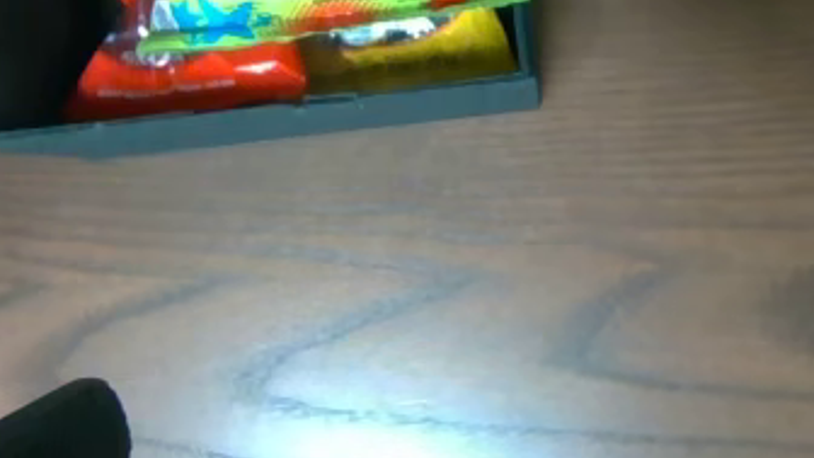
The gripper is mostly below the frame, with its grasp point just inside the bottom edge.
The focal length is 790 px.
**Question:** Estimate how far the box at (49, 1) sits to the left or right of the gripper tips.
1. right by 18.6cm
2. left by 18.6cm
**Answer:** 2.

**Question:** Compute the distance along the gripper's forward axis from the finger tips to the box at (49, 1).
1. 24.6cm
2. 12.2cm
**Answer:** 1.

